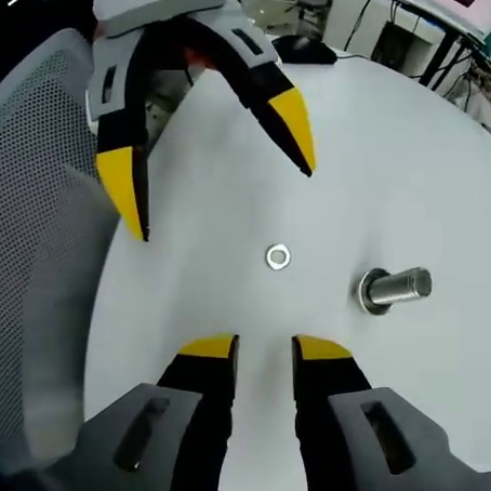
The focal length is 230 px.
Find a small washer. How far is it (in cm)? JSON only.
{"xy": [280, 248], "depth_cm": 17.7}
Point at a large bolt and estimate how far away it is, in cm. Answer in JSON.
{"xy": [381, 290], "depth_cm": 13.7}
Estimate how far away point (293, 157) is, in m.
0.124
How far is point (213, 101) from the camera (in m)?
0.227
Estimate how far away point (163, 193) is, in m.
0.189
